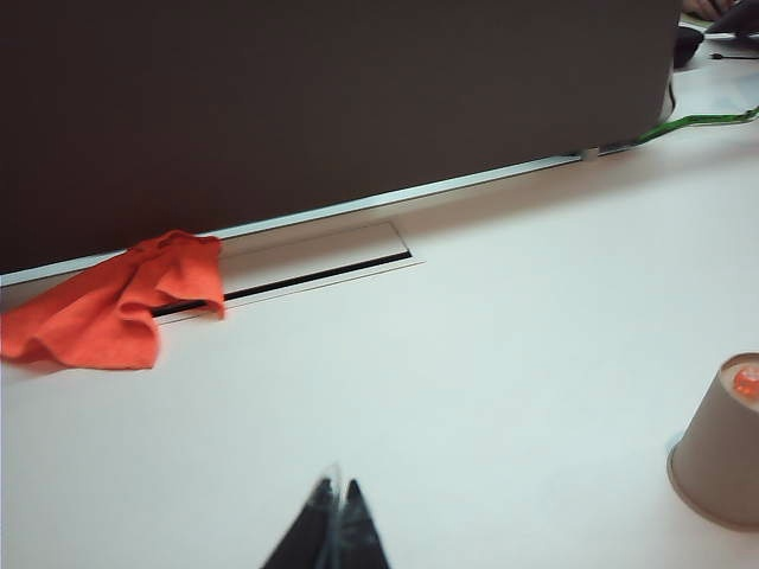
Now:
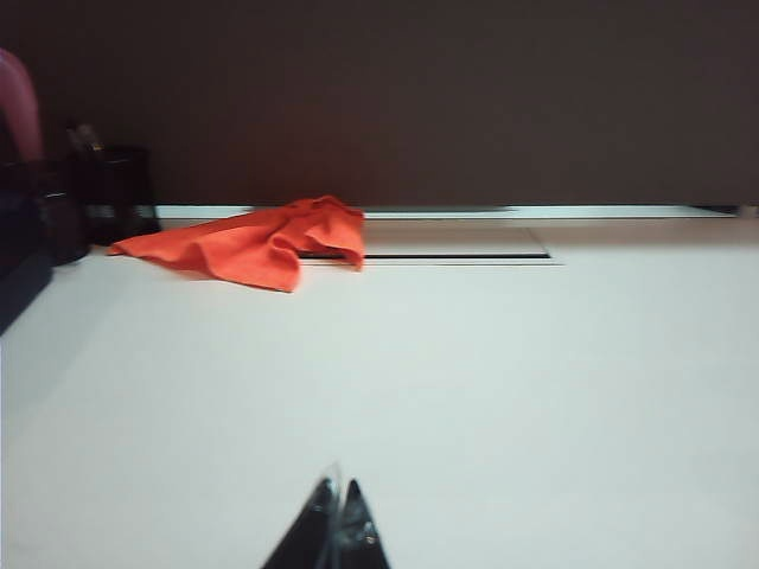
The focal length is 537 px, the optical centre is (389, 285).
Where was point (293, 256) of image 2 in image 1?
[147, 319]
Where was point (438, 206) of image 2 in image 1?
[295, 213]
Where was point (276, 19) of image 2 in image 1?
[55, 61]
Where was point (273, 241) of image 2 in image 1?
[121, 307]
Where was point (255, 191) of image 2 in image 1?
[92, 240]
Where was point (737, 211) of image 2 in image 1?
[580, 154]
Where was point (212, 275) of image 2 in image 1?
[63, 364]
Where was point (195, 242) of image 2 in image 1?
[33, 336]
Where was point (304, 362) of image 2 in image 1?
[173, 463]
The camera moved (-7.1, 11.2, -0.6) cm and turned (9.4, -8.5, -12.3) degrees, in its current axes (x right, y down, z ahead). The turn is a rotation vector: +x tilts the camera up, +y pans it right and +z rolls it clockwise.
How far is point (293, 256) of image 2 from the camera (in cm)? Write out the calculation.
Same point in image 1: (147, 319)
Lens distortion: small
Corrected for the turn = (147, 319) rotated by (-9.4, 8.5, 12.3) degrees = (223, 362)
Shift in y = 362 − 256 = 106 px
Pixels from centre = 362 − 285 = 77 px
Depth = (focal length × move down − pixels from centre × move ahead) ÷ shift = (537 × 11.2 − 77 × (-0.6)) ÷ 106 = (6014.4 − (-46.2)) ÷ 106 = 6060.6 ÷ 106 = 57.2 cm
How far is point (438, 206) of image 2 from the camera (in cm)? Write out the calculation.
Same point in image 1: (295, 213)
Lens distortion: small
Corrected for the turn = (295, 213) rotated by (-9.4, 8.5, 12.3) degrees = (383, 292)
Shift in y = 292 − 206 = 86 px
Pixels from centre = 292 − 285 = 7 px
Depth = (focal length × move down − pixels from centre × move ahead) ÷ shift = (537 × 11.2 − 7 × (-0.6)) ÷ 86 = (6014.4 − (-4.2)) ÷ 86 = 6018.6 ÷ 86 = 70.0 cm
